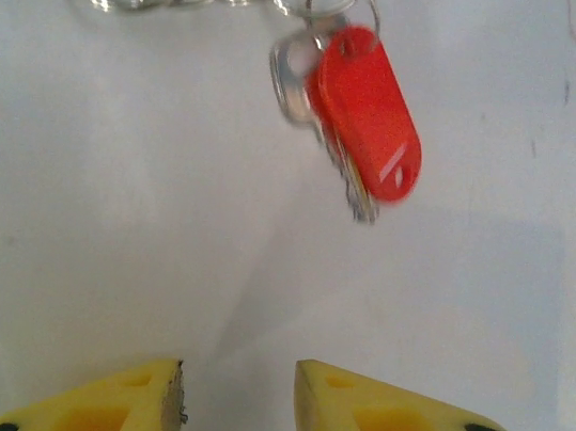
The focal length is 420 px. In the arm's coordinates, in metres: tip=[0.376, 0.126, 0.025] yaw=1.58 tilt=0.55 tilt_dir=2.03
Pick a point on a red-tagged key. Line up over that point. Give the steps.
Red-tagged key: pixel (356, 97)
Spot straight below the gripper: (218, 357)
Gap right in the image ≈ 0.035 m
Gap up in the image ≈ 0.062 m
Image right, in the arm's axes = (cos(yaw), sin(yaw)) = (cos(1.58), sin(1.58)) = (-0.009, 1.000)
Image up, in the arm's axes = (-sin(yaw), cos(yaw)) = (-1.000, -0.009)
Move = gap right × image right + gap up × image up = 0.035 × (-0.009, 1.000) + 0.062 × (-1.000, -0.009) = (-0.062, 0.034) m
Target = tip + move = (0.376, 0.126) + (-0.062, 0.034) = (0.314, 0.160) m
Length of the move = √((-0.062)² + 0.034²) = 0.071 m
Lined up before moving (within 0.02 m)? 0.071 ≥ 0.02, so no
